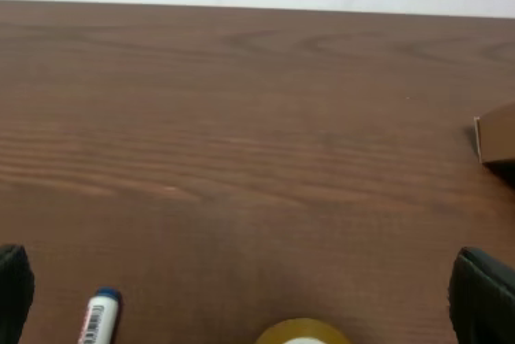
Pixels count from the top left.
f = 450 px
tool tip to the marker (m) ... 0.160
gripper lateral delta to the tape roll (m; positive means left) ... -0.035
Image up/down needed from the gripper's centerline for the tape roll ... down
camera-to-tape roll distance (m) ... 0.214
